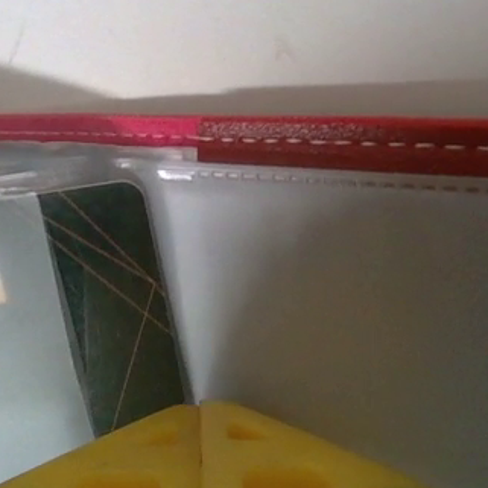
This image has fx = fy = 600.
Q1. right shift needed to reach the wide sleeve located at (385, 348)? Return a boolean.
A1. True

